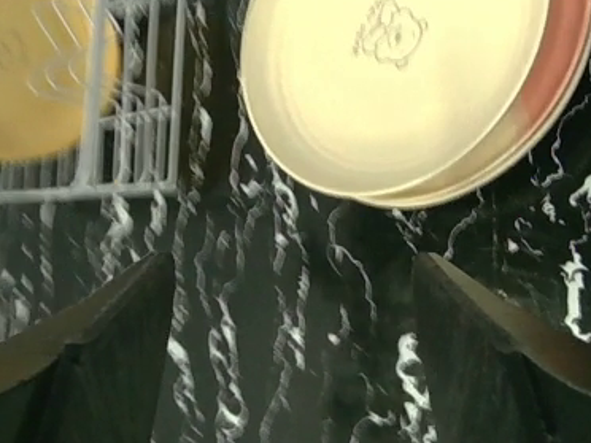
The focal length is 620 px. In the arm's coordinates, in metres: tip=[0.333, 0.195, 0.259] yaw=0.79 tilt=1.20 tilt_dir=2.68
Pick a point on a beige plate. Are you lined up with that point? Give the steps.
Beige plate: at (396, 16)
Spot straight below the gripper: (583, 295)
Error right in the image ~ -0.069 m
Error up in the image ~ 0.161 m
Image right, in the arm's axes = (cos(yaw), sin(yaw)) = (cos(0.79), sin(0.79)) = (0.704, 0.710)
Image up, in the arm's axes = (-sin(yaw), cos(yaw)) = (-0.710, 0.704)
Move = error right * image right + error up * image up = -0.069 * (0.704, 0.710) + 0.161 * (-0.710, 0.704) = (-0.163, 0.064) m
New position = tip + move = (0.333, 0.195) + (-0.163, 0.064) = (0.170, 0.259) m
Distance to move = sqrt((-0.163)**2 + 0.064**2) = 0.175 m
Lined up (within 0.02 m)? 0.175 >= 0.02, so no
